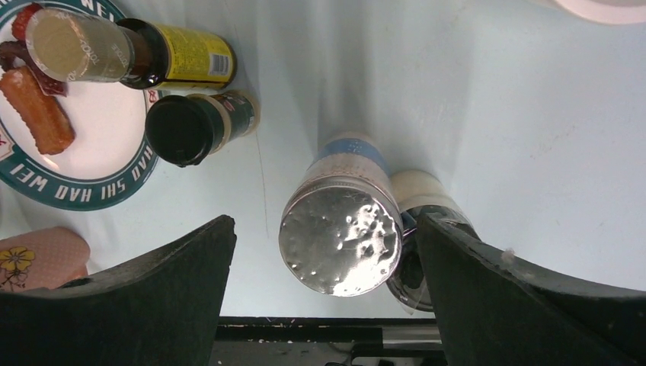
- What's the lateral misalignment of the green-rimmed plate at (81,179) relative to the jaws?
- I need to move sideways to line up with the green-rimmed plate, and the move is 23.3 cm left.
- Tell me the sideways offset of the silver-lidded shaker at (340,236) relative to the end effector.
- Taken left-right from the claw, the silver-lidded shaker at (340,236) is located 0.7 cm right.
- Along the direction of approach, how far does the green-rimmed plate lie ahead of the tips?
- For the fingertips to be even with the green-rimmed plate, the arm must advance 11.8 cm.
